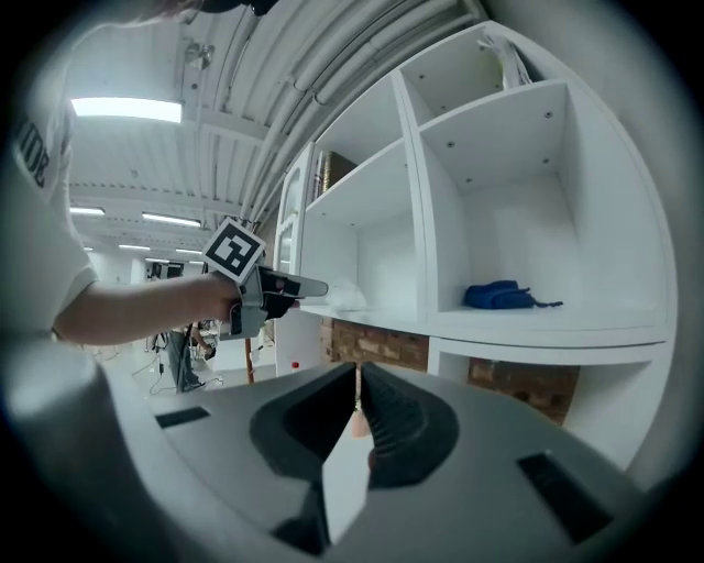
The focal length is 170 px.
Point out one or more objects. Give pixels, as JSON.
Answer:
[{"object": "pack", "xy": [345, 294]}]

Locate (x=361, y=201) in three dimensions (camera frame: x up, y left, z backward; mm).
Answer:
(229, -16, -455)

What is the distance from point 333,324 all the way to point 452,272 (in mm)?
748

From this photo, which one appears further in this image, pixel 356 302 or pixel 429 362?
pixel 356 302

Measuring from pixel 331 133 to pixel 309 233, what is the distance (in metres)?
0.395

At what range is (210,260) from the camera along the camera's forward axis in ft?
0.527

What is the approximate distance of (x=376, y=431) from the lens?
0.080 metres

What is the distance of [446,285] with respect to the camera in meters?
0.213

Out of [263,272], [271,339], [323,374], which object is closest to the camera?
[323,374]

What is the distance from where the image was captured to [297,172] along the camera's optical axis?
2.104 ft

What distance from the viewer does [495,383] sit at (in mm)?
327

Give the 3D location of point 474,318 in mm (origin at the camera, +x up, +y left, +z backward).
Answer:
(-42, -133, -160)

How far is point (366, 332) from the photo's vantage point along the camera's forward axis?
70.0 centimetres

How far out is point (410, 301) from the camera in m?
0.481

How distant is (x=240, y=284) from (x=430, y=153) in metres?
0.359

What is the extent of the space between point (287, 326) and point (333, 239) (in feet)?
1.498

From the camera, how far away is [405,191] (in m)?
0.395

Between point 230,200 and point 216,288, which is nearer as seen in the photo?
point 216,288
